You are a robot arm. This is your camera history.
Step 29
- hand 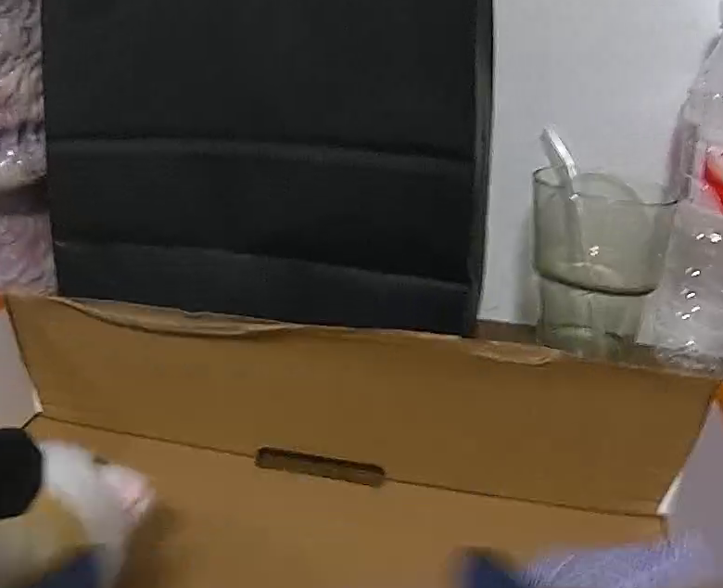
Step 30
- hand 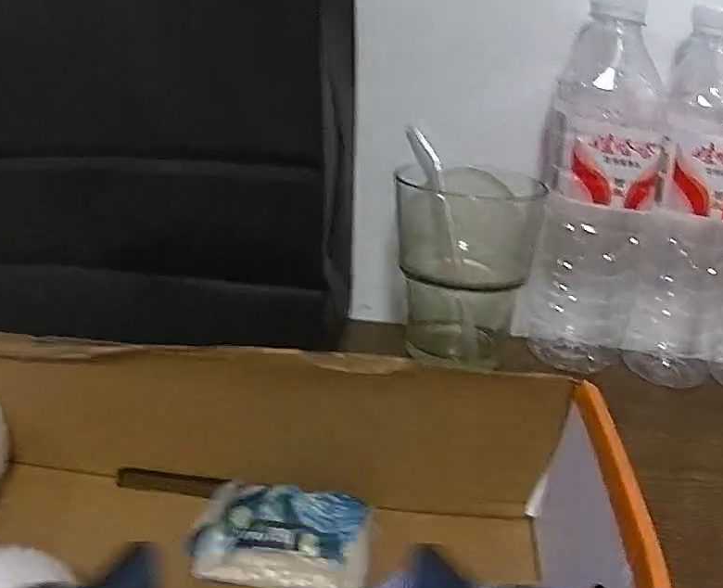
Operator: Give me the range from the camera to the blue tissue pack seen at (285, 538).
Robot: ~24 centimetres
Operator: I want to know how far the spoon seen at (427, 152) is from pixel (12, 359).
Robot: ~27 centimetres
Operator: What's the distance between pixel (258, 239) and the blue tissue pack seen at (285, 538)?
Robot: ~15 centimetres
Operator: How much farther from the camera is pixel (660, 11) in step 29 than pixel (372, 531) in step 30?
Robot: 10 centimetres
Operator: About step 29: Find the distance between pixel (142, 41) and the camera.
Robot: ~35 centimetres
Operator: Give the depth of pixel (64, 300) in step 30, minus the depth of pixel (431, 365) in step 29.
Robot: 10 centimetres
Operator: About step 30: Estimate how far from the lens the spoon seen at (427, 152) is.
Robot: ~42 centimetres
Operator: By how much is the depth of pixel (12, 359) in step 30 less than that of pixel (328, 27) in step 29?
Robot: 5 centimetres
